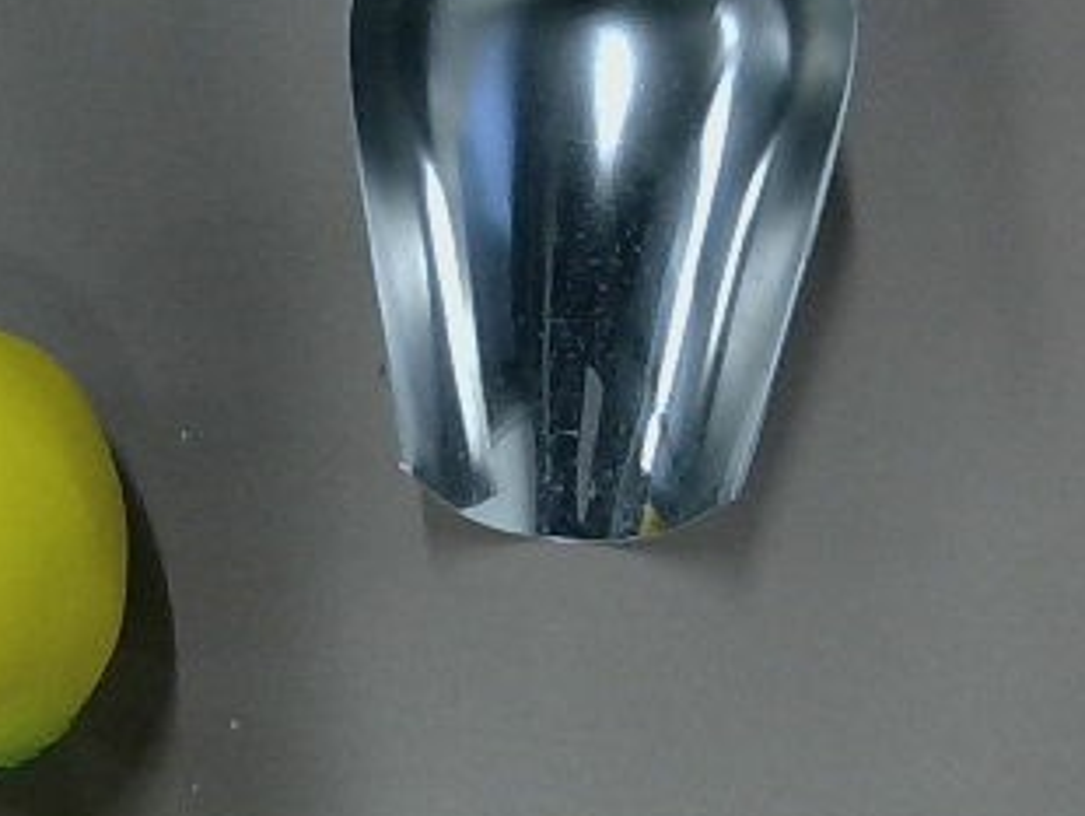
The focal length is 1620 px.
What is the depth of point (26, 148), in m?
0.360
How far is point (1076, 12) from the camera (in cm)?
34.5
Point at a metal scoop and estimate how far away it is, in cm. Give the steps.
Pixel: (603, 5)
Endpoints: (355, 101), (845, 101)
Size in the image = 845 - 355 = 490 px
Actual size ≈ 9.6 cm
Depth = focal length · actual size / size in the image = 1620 · 9.6 / 490 = 31.7 cm
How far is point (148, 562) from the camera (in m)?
0.359
